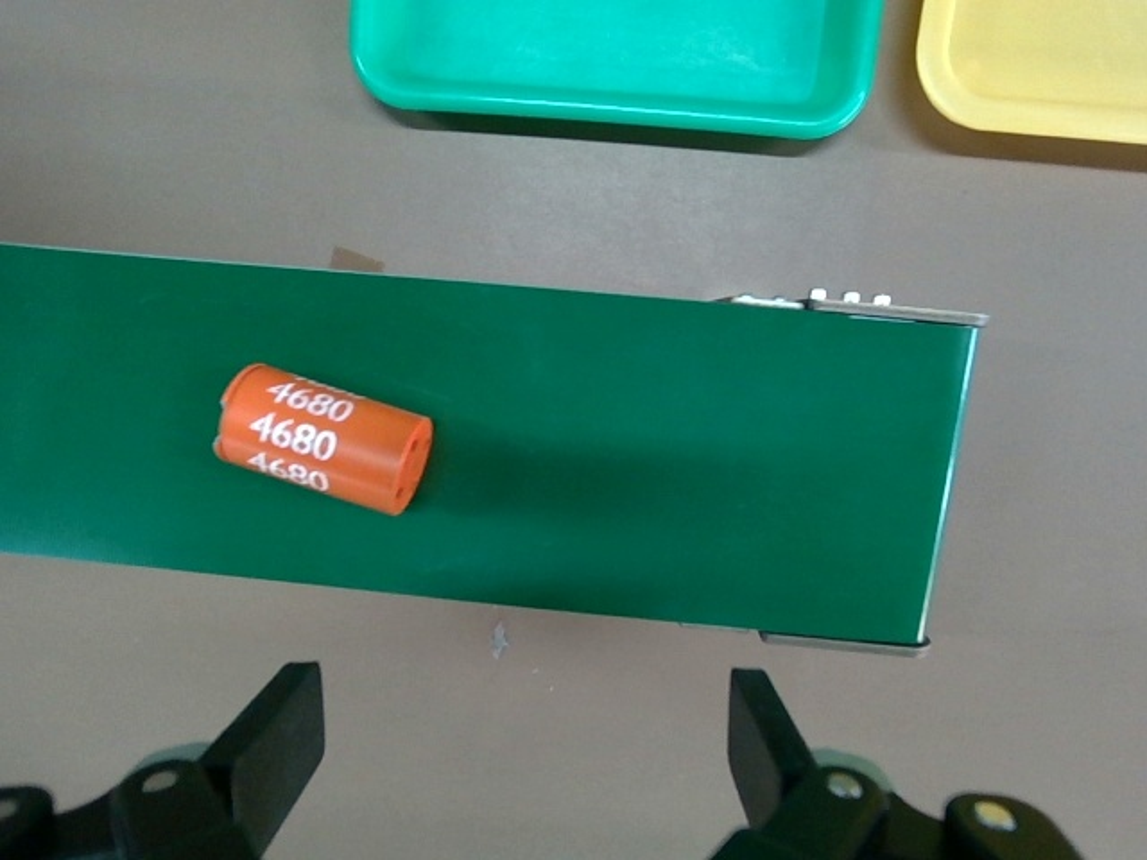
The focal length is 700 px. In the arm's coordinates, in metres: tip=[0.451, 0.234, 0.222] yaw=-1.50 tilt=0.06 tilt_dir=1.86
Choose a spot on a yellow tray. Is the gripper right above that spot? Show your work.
Yellow tray: pixel (1026, 67)
Spot straight below the gripper: (571, 518)
Offset right in the picture ~ 0.227 m
Offset up in the picture ~ 0.214 m
Picture right, in the arm's axes = (cos(yaw), sin(yaw)) = (cos(-1.50), sin(-1.50)) = (0.071, -0.997)
Picture up, in the arm's axes = (-sin(yaw), cos(yaw)) = (0.997, 0.071)
Move = offset right * picture right + offset up * picture up = 0.227 * (0.071, -0.997) + 0.214 * (0.997, 0.071) = (0.229, -0.211) m
Target = tip + move = (0.451, 0.234) + (0.229, -0.211) = (0.680, 0.023) m
Distance to move = sqrt(0.229**2 + (-0.211)**2) = 0.311 m
Lined up (within 0.02 m)? 0.311 >= 0.02, so no
